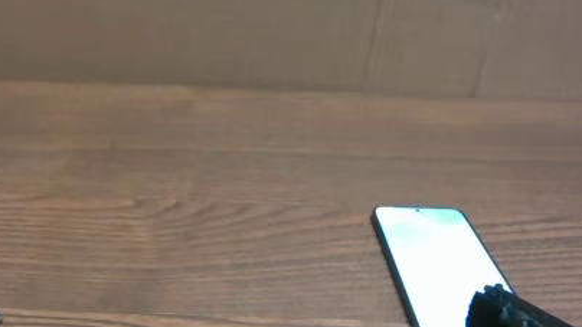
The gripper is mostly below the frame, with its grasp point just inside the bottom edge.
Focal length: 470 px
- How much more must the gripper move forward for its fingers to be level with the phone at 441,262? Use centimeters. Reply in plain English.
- The fingertips would come level with the phone at 441,262 after a forward move of 19.4 centimeters.
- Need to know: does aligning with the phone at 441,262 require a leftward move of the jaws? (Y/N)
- N
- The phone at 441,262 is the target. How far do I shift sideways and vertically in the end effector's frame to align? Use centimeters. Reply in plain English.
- Aligning the claw with the phone at 441,262 in the end effector's frame takes 15.7 centimeters to the right and 14.7 centimeters down.
